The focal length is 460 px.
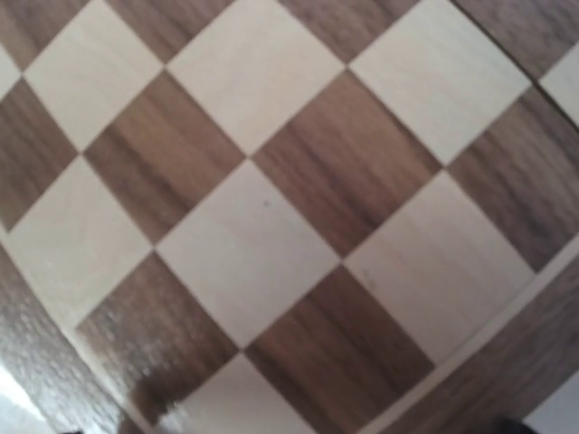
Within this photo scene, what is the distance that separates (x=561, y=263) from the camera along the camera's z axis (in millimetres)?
120

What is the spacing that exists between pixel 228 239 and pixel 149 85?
2.12 inches

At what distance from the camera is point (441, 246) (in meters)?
0.125

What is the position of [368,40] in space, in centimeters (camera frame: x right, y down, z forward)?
(2.4, -5.2, 12.9)

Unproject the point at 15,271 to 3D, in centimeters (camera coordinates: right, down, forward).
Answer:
(-9.2, 1.9, 14.4)

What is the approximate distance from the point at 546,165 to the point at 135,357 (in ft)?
0.450

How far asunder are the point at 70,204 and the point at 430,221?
112 mm

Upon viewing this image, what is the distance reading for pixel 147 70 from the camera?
0.451 ft

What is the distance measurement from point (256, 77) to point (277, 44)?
12 mm

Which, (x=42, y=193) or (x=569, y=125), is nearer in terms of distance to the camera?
(x=569, y=125)

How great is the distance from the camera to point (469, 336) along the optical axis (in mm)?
124

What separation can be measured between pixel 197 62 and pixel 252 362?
0.091 m

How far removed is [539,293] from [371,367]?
0.174 feet

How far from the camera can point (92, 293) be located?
14.2 cm

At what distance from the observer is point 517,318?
12.2 centimetres

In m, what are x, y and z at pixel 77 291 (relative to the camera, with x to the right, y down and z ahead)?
(-0.068, 0.024, 0.143)

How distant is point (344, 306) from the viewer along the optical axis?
0.420 ft

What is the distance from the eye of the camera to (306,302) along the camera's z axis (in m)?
0.129

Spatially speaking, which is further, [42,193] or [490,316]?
[42,193]

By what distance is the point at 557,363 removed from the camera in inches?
4.71
